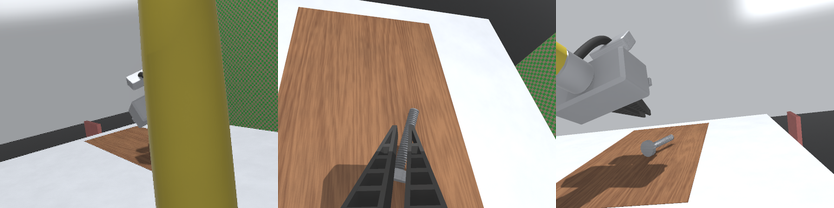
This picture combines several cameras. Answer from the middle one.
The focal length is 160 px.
The bolt lies ahead of the gripper tips, along the gripper axis, by 2.6 cm.
